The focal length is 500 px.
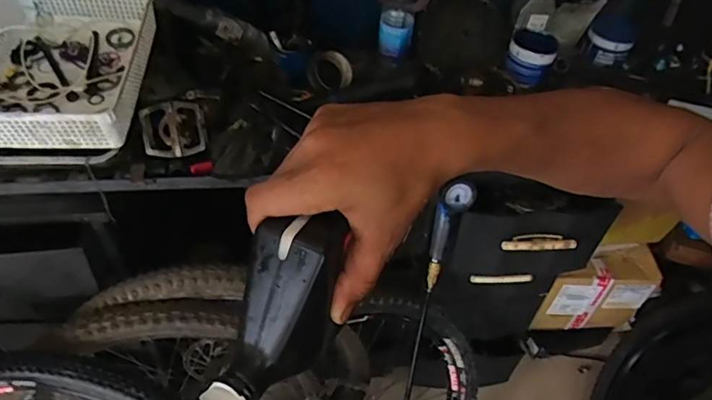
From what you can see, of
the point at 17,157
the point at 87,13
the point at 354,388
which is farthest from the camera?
the point at 354,388

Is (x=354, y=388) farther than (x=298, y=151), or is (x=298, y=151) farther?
(x=354, y=388)

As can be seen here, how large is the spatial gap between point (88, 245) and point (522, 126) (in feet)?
3.04

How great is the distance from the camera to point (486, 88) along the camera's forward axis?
1093mm

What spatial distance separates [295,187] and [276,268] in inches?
1.97

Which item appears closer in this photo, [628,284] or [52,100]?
[52,100]

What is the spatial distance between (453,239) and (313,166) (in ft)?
2.25

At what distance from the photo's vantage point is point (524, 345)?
1525 mm

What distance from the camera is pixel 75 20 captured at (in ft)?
2.97

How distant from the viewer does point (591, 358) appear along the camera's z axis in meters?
1.56

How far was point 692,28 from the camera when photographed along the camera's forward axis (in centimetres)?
110.2

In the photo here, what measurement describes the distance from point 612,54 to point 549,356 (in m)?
0.90

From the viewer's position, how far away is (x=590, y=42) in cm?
114.8

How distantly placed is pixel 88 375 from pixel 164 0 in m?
0.70

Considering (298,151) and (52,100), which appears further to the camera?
(52,100)

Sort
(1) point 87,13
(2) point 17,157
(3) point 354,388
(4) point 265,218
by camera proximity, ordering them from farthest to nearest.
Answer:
(3) point 354,388 → (1) point 87,13 → (2) point 17,157 → (4) point 265,218

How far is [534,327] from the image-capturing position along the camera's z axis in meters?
1.43

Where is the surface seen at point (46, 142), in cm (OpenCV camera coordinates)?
(-46.8, -8.6, 76.3)

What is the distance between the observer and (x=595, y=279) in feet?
4.07

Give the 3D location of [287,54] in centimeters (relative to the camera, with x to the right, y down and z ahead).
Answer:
(-13.7, -29.2, 101.7)

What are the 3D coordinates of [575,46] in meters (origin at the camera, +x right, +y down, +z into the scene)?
(0.514, -0.358, 1.178)

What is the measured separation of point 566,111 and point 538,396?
1.36 m

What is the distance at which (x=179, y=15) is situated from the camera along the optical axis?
3.344ft
